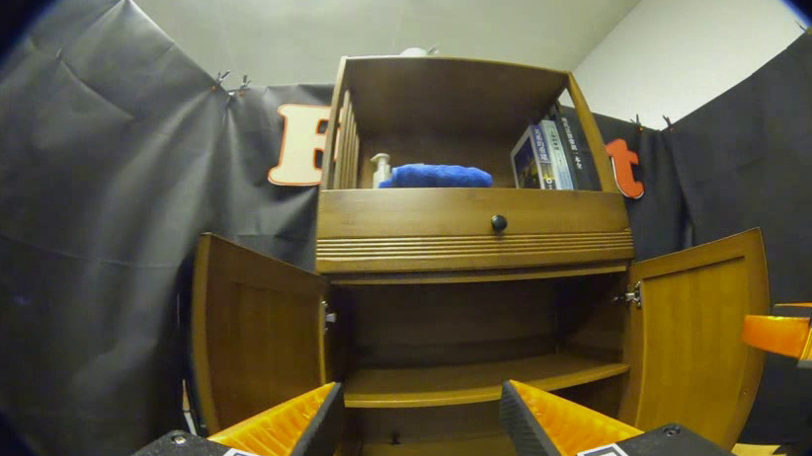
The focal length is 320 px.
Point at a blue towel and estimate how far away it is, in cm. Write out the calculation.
Pixel: (413, 175)
Endpoints: (391, 175), (489, 175)
Size in pixels = 489 - 391 = 98 px
Real size ≈ 16.4 cm
Depth = focal length · real size / size in pixels = 320 · 16.4 / 98 = 53.6 cm
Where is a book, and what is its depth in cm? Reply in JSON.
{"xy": [544, 123], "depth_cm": 66.1}
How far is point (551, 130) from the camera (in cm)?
65.0
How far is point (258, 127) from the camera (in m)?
0.820
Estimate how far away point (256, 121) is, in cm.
82.2
